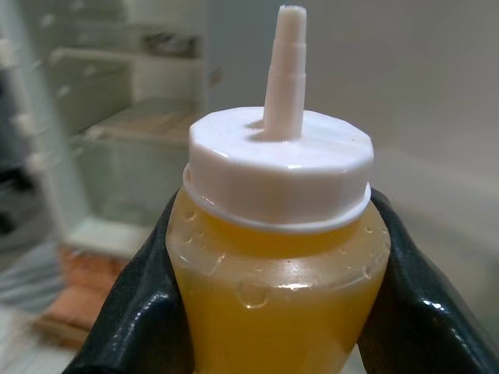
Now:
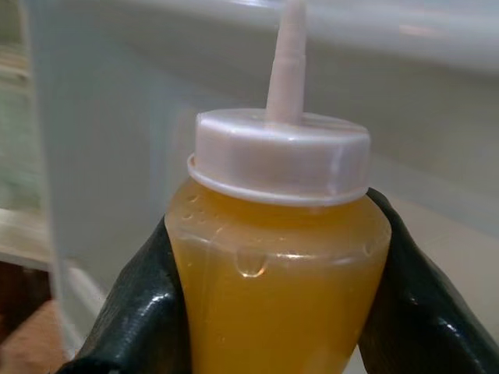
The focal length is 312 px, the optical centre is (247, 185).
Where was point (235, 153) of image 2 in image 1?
moved
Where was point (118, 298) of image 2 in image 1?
on the gripper
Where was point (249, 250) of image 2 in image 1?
moved
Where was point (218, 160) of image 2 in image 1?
moved
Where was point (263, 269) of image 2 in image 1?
moved
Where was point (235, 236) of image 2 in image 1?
moved
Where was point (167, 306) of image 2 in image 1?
on the gripper
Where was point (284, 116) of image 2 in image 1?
moved
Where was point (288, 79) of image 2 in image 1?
moved
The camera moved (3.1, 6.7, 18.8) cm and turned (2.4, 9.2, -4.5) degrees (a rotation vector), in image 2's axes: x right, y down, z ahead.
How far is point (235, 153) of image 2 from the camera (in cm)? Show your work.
Match in image 1: it moved, so can't triangulate
Depth ≈ 5.6 cm
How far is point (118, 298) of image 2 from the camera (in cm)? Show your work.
Match in image 1: it moves with the camera, so can't triangulate
Depth ≈ 5.5 cm
